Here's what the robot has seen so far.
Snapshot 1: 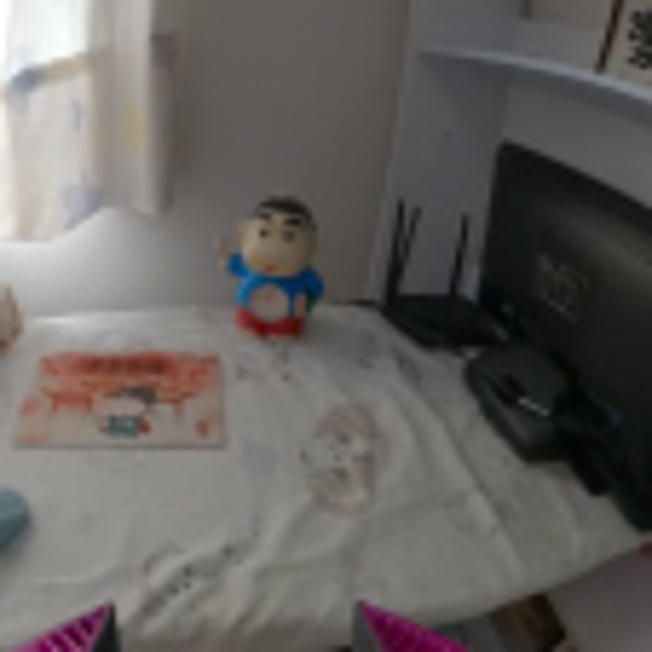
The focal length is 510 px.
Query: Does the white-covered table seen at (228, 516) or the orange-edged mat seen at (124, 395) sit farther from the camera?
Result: Looks like the orange-edged mat.
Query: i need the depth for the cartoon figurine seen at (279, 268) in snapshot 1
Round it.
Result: About 0.72 m.
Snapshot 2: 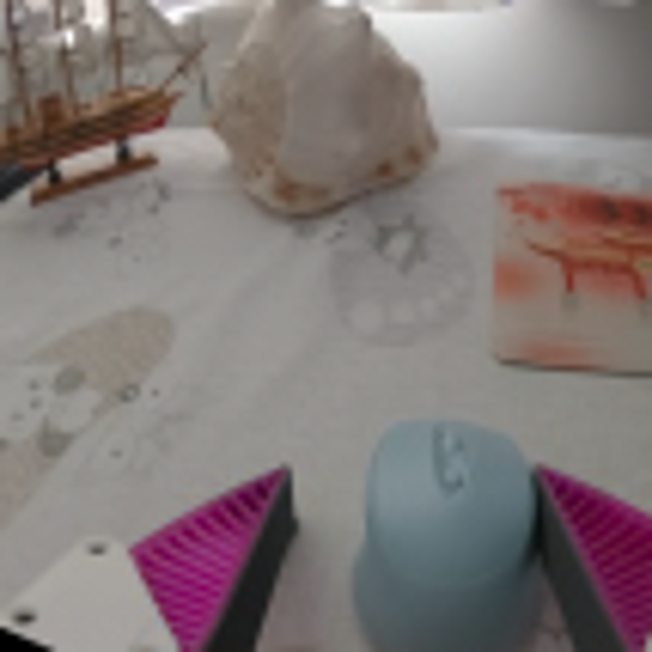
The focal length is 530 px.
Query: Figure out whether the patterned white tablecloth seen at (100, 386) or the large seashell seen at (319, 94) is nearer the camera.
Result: It's the patterned white tablecloth.
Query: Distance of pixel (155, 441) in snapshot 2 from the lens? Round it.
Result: I'd estimate 0.23 m.
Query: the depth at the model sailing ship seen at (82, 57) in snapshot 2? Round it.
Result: It's roughly 0.38 m from the lens.
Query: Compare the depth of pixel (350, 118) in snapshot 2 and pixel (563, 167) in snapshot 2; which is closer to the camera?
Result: Pretty sure it's pixel (350, 118) in snapshot 2.
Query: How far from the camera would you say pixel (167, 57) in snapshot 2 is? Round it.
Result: Pixel (167, 57) in snapshot 2 sits about 0.42 m away.
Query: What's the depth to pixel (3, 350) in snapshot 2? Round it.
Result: The camera is 0.28 m from pixel (3, 350) in snapshot 2.
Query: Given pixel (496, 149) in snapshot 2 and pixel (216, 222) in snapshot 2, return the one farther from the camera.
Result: Pixel (496, 149) in snapshot 2 is deeper.
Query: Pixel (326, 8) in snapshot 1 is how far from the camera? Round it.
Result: 0.86 m, roughly.
